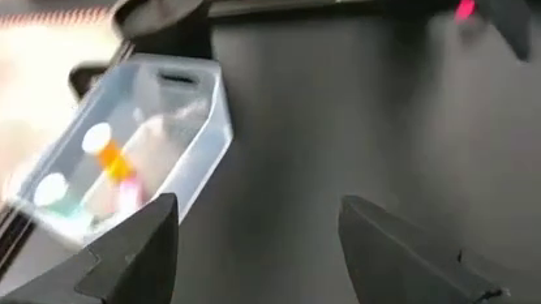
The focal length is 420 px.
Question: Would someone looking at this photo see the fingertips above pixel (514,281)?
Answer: Yes

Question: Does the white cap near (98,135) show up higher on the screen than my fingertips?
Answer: Yes

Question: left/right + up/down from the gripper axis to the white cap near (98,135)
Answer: Left 13.4 centimetres and down 8.4 centimetres

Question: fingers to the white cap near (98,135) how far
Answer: Roughly 33.7 centimetres

